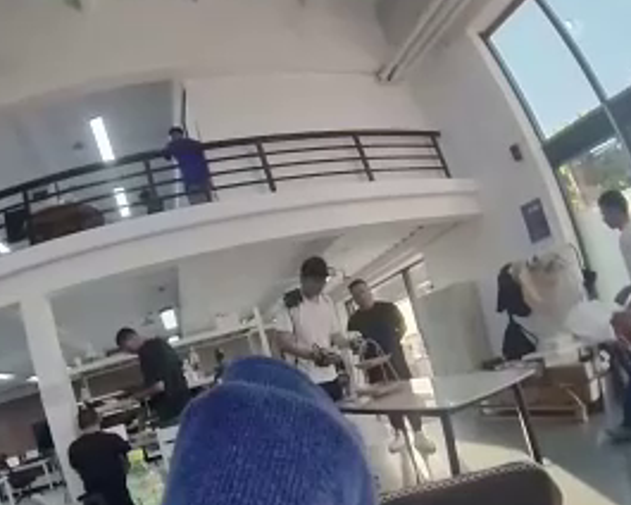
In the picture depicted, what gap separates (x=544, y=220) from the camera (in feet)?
13.161

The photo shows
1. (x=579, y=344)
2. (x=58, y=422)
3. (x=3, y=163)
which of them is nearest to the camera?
(x=58, y=422)

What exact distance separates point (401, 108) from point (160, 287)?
423.0cm

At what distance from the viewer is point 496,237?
4635mm

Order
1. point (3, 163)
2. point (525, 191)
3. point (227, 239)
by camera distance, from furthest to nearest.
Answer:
point (3, 163) → point (525, 191) → point (227, 239)

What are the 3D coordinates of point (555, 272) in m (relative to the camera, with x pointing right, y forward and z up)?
(2.529, 3.657, -0.058)

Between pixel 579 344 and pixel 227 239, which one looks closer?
pixel 579 344

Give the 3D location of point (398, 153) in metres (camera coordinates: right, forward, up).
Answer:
(1.108, 5.111, 1.337)

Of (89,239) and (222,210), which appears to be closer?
(89,239)

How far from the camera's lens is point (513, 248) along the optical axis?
173.92 inches

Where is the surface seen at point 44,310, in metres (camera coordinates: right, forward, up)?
(-2.534, 2.811, -0.377)

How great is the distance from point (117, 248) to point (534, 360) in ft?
13.198

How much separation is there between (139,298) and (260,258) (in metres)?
1.791

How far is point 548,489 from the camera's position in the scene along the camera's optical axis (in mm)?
436

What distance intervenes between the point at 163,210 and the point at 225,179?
776 mm

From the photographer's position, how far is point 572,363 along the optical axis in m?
2.647

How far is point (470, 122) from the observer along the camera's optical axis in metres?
4.845

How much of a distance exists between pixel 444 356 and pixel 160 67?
5.365m

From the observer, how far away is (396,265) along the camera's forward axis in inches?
260.48

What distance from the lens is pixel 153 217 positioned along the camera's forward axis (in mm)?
3358

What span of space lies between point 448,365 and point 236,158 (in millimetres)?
3939

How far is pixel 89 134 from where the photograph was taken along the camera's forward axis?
5.475 meters

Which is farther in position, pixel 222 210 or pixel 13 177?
pixel 13 177
